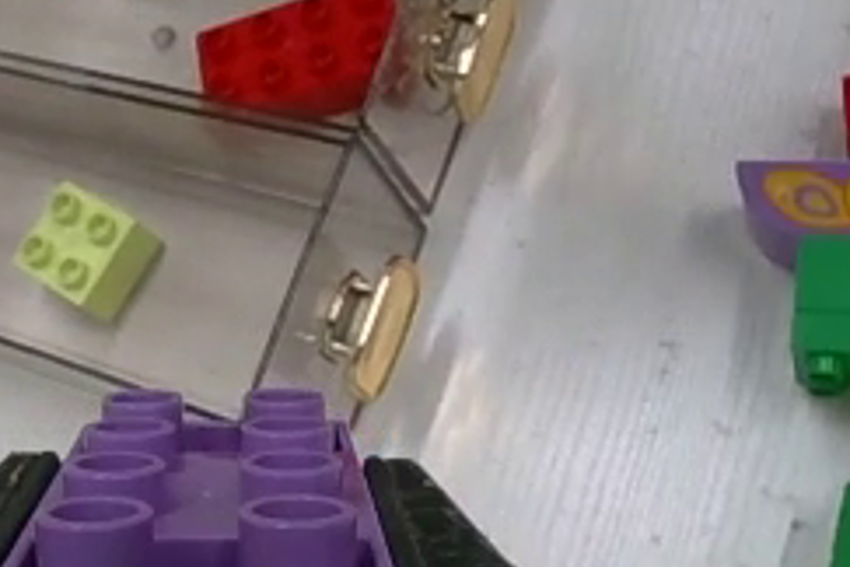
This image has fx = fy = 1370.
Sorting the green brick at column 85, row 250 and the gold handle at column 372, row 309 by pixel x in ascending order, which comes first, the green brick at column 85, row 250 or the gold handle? the green brick
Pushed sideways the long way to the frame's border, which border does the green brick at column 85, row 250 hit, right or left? right
